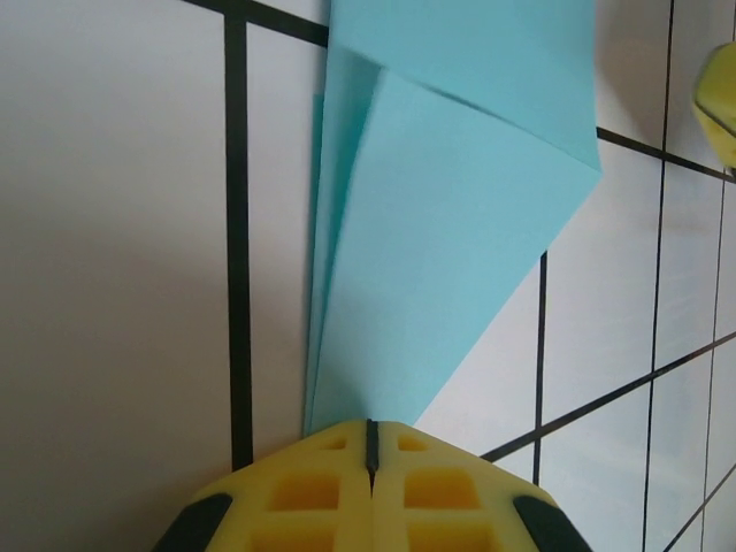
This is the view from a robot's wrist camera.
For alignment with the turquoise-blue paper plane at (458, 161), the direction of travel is right.
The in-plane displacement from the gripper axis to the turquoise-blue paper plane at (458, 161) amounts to 21 mm right and 49 mm up.
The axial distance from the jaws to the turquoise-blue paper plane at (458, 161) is 43 mm.
